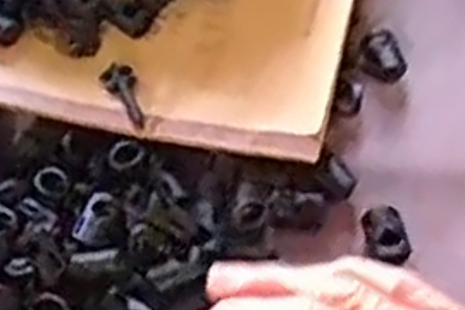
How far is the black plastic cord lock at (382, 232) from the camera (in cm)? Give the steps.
Opposite edges: (385, 205), (386, 264)
Physical span ≈ 2.1 cm
Apparent span = √((386 - 385)² + (264 - 205)²) = 59 px
Focal length ≈ 1100 px
Distance = focal length × physical span / apparent span = 1100 × 2.1 / 59 = 39.2 cm
